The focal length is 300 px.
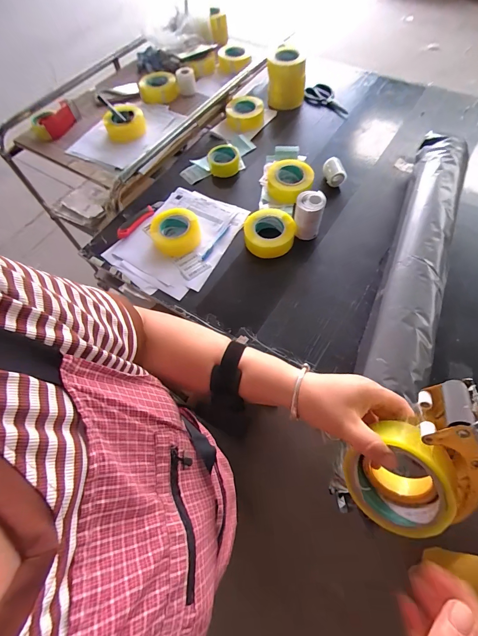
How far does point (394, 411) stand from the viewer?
320 mm

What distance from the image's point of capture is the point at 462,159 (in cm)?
74.7

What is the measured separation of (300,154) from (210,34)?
0.785m

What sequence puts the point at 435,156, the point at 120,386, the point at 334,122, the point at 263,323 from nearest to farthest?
the point at 120,386, the point at 263,323, the point at 435,156, the point at 334,122

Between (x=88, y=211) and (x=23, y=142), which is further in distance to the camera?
(x=88, y=211)

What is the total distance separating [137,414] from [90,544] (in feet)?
0.319

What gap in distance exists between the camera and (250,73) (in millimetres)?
1127

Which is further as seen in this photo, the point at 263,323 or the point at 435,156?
the point at 435,156

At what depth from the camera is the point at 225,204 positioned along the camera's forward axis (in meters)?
0.899

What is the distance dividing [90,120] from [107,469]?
132.6 cm

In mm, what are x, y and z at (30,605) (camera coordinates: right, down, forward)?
(-113, 156, 160)

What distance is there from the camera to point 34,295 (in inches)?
9.31

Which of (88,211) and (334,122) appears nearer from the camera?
(334,122)

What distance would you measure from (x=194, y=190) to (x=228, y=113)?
1.185 ft

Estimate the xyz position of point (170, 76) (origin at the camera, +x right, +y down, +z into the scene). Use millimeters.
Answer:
(-261, -926, 1129)

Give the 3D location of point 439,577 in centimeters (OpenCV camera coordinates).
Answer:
(16.7, 21.7, 24.6)

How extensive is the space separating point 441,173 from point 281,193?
0.396m

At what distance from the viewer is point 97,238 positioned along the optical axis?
861 mm

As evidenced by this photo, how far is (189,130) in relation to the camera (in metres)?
1.051

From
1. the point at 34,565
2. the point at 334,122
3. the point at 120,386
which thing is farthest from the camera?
the point at 334,122

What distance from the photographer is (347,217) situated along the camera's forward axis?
2.724 feet

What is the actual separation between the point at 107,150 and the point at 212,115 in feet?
1.275

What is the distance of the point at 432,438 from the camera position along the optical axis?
0.825 ft
